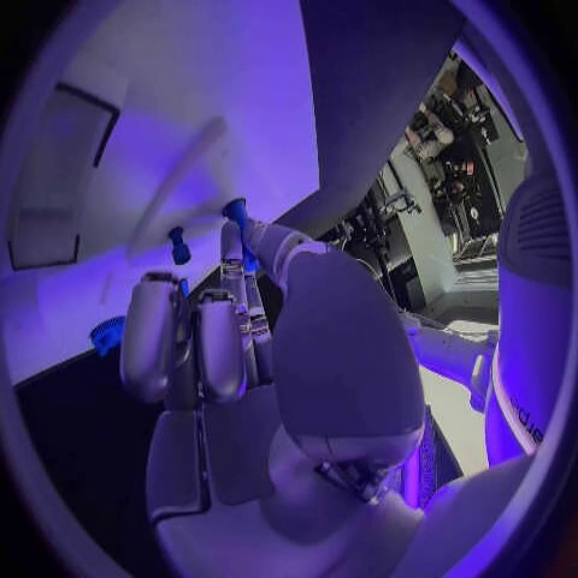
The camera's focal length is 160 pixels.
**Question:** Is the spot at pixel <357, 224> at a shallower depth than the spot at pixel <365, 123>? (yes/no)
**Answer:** no

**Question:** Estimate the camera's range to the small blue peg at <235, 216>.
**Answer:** 11.7 cm

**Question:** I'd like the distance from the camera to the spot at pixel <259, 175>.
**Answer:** 11.8 cm

